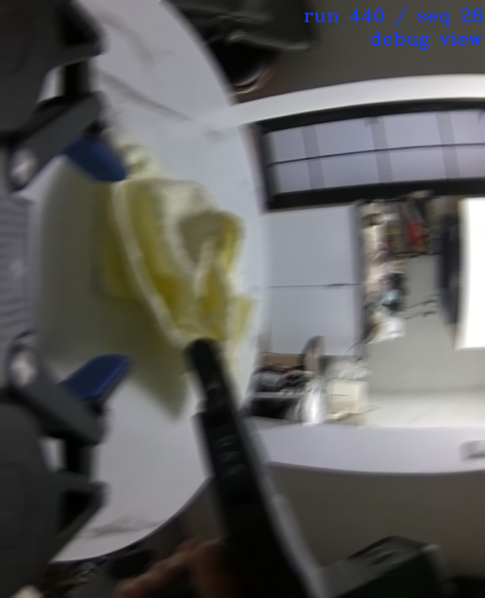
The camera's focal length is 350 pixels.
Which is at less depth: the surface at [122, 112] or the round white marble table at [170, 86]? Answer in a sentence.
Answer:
I'd say the surface at [122, 112].
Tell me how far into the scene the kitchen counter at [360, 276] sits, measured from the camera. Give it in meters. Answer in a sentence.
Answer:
The depth is 2.03 m.
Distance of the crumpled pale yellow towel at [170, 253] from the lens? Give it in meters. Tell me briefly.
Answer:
About 0.24 m from the camera.
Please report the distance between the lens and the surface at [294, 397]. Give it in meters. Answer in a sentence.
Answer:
It's about 1.35 m away.
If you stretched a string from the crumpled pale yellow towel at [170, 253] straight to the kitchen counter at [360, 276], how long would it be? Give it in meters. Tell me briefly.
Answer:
1.95 m
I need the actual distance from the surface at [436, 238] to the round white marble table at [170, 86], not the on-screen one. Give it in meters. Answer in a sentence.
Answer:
My estimate is 2.38 m.
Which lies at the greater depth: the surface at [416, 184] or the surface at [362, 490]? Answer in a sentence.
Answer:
The surface at [416, 184] lies farther out.
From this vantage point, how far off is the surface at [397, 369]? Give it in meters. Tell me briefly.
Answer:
Depth: 2.60 m.
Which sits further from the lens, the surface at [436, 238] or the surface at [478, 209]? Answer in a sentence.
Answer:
The surface at [436, 238] is further.
